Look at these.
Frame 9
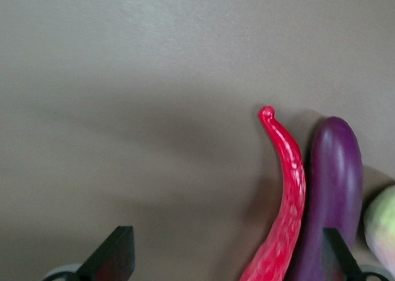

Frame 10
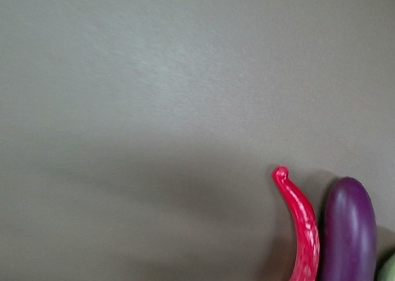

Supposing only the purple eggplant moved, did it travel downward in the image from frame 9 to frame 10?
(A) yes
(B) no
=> (A) yes
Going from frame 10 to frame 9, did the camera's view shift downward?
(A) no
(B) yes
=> (B) yes
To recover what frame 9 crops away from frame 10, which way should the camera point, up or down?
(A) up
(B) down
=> (A) up
